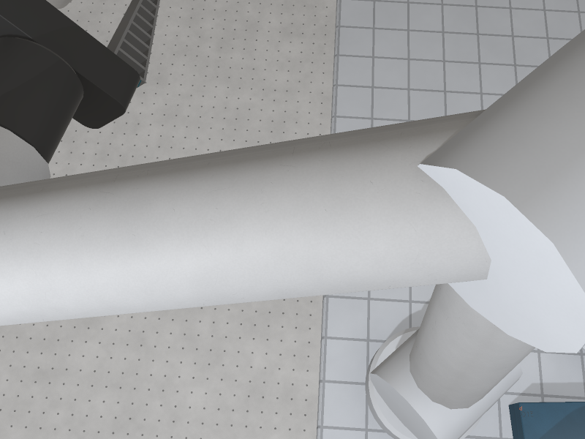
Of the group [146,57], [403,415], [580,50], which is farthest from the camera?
[403,415]

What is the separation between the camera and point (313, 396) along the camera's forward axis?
1.197 metres

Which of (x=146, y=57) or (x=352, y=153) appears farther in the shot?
(x=146, y=57)

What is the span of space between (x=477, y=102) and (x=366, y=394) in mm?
364

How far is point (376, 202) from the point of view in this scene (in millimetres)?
212

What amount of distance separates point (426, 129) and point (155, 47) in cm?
138.3

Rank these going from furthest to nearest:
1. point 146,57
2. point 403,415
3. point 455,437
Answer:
point 403,415 → point 455,437 → point 146,57

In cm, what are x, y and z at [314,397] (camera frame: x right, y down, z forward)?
(4.2, 34.8, 119.6)

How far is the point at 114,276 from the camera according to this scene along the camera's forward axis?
240 mm

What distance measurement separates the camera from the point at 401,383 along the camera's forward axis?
0.474 meters

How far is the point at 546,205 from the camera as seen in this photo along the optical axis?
18.0cm

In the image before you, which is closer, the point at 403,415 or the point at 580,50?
the point at 580,50

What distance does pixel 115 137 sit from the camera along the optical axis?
140.1 centimetres

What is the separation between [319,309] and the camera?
126.0 centimetres

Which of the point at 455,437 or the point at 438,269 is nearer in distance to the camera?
the point at 438,269

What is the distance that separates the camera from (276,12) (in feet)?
5.031

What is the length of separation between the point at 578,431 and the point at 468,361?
0.288 meters

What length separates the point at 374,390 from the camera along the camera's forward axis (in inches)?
22.24

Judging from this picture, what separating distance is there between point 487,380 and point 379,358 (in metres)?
0.201

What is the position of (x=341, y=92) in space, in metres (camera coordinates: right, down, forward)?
(0.057, -0.150, 0.722)

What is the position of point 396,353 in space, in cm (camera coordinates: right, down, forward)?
(8.6, 11.0, 50.6)

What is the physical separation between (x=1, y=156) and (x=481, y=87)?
57.6 centimetres

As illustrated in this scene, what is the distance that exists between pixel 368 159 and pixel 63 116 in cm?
20.1
